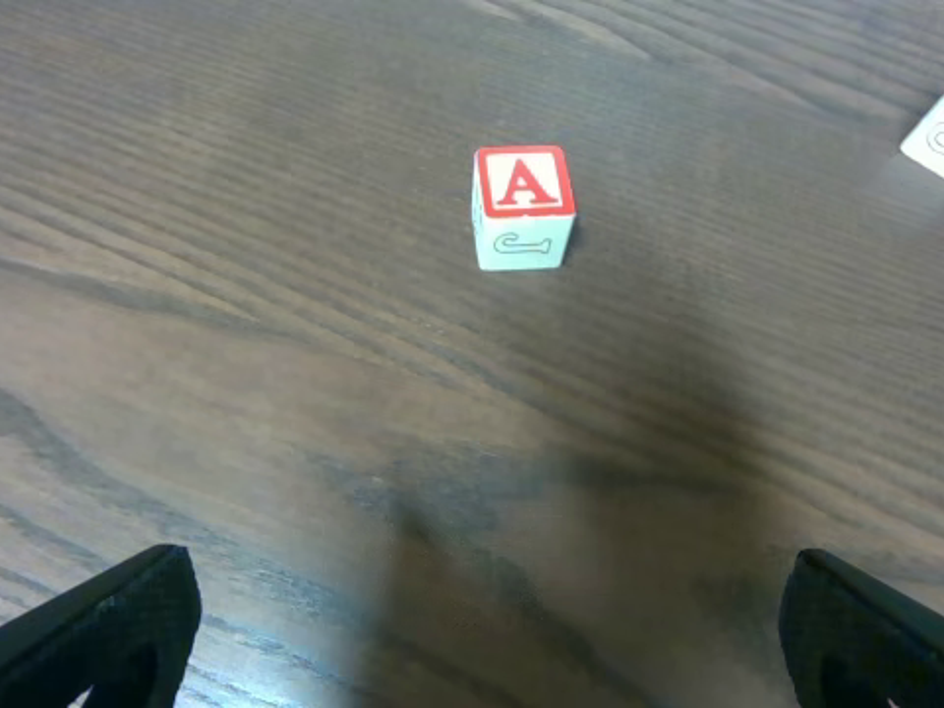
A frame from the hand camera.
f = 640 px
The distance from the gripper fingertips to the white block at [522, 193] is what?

Estimated at 140 mm.

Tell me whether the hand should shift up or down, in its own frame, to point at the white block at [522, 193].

Go up.

